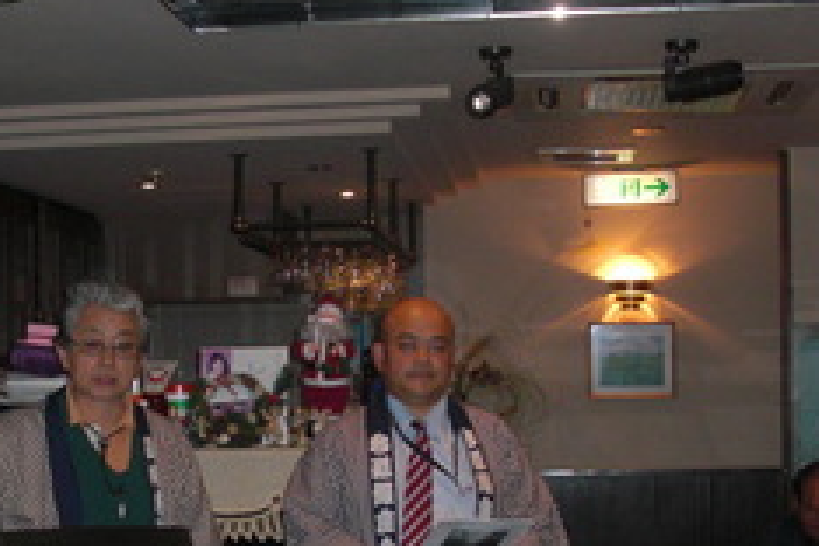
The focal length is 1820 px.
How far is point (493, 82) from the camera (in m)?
5.065
